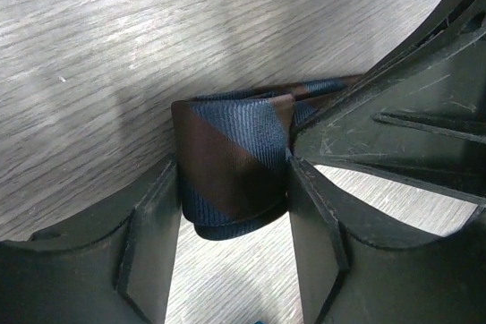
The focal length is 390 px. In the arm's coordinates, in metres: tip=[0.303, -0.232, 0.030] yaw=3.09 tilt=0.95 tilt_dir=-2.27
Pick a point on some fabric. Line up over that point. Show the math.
Fabric: at (235, 125)
Spot straight below the gripper: (231, 161)
Error right in the image ≈ -0.012 m
Error up in the image ≈ 0.018 m
Image right, in the arm's axes = (cos(yaw), sin(yaw)) = (cos(3.09), sin(3.09)) = (-0.999, 0.052)
Image up, in the arm's axes = (-sin(yaw), cos(yaw)) = (-0.052, -0.999)
Move = error right * image right + error up * image up = -0.012 * (-0.999, 0.052) + 0.018 * (-0.052, -0.999) = (0.011, -0.019) m
Target = tip + move = (0.303, -0.232) + (0.011, -0.019) = (0.314, -0.251) m
Length of the move = sqrt(0.011^2 + (-0.019)^2) = 0.022 m
Lined up to begin with (within 0.02 m)? 0.022 >= 0.02, so no
